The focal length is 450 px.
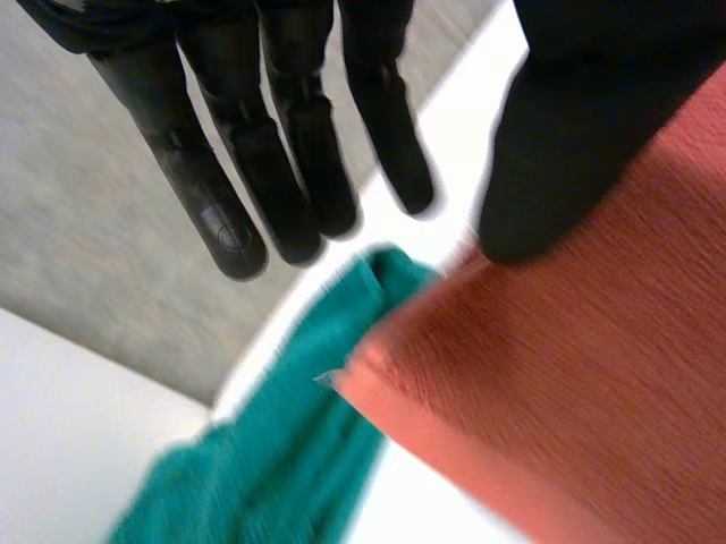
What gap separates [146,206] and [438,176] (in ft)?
1.10

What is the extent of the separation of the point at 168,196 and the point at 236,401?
0.25m

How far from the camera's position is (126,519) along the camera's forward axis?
27.0 cm

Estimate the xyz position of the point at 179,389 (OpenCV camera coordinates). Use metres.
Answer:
(-0.237, 0.146, 0.571)

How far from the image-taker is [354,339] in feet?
0.75

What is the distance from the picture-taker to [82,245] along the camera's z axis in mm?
499

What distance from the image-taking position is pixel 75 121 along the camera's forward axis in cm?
46.4

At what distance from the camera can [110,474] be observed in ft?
1.31

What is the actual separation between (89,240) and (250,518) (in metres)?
0.41

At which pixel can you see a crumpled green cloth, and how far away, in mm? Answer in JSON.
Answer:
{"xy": [285, 455], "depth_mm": 222}

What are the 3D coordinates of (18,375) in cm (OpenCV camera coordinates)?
(-33.2, 9.6, 42.5)

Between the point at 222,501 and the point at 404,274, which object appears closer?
the point at 222,501

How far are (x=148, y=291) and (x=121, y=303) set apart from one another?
1.28 inches

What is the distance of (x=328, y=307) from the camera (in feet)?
0.82

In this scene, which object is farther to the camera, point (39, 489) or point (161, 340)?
point (161, 340)

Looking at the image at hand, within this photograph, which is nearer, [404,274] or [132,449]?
[404,274]

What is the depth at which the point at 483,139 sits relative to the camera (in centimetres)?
34.0

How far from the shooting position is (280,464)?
22.1cm
